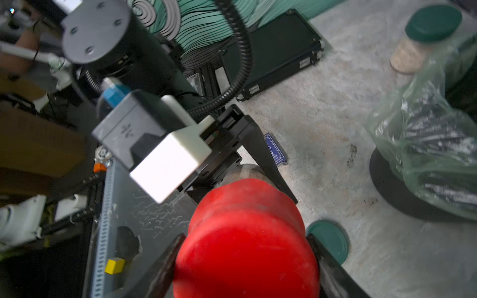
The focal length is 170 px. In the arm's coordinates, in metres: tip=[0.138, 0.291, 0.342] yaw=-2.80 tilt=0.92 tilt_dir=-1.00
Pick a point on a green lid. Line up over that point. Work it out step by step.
Green lid: pixel (325, 230)
Going straight down, the gripper lands at: (243, 242)
Offset right in the picture ≈ 0.085 m
Offset up in the picture ≈ 0.005 m
Picture right, in the arm's axes = (cos(yaw), sin(yaw)) = (cos(-2.80), sin(-2.80)) = (-0.942, -0.335)
Picture up, in the arm's axes = (-sin(yaw), cos(yaw)) = (0.335, -0.942)
Move = offset right * picture right + offset up * picture up = 0.085 * (-0.942, -0.335) + 0.005 * (0.335, -0.942) = (-0.078, -0.033) m
Target = tip + move = (0.138, 0.291) + (-0.078, -0.033) = (0.060, 0.258) m
Length of the move = sqrt((-0.078)^2 + (-0.033)^2) = 0.085 m
Already lined up (within 0.02 m)? 0.085 >= 0.02, so no
